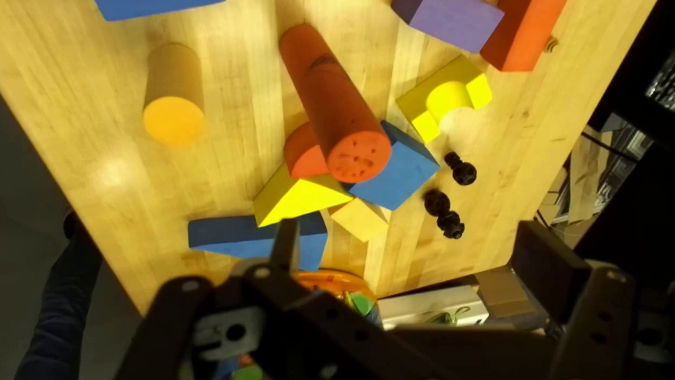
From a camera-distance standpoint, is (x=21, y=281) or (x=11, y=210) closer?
(x=11, y=210)

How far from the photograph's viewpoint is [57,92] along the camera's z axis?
0.956 ft

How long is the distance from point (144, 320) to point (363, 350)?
0.173 ft

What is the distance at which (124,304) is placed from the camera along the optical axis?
1884mm

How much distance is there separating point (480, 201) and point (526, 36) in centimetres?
26.8

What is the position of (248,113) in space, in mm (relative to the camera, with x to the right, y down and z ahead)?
(-79, -68, 351)

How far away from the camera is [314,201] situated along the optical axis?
1.303ft

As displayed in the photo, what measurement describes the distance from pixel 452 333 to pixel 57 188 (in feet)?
5.26

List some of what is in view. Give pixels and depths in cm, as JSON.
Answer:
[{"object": "yellow arch block", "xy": [421, 92], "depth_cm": 37.5}, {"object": "tall red cylinder", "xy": [335, 103], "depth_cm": 22.3}, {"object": "wooden table", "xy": [238, 103], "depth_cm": 34.1}]

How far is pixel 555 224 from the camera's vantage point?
2.21 m

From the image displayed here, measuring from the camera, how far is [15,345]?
1827mm

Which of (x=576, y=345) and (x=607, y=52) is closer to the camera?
(x=576, y=345)

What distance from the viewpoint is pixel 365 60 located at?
348 mm

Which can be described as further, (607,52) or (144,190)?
(607,52)

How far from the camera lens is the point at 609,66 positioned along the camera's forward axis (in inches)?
17.48

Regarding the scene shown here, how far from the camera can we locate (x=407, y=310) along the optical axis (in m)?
0.64

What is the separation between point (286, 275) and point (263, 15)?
245mm

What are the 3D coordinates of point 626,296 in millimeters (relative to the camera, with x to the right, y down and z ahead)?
(75, 28, 103)
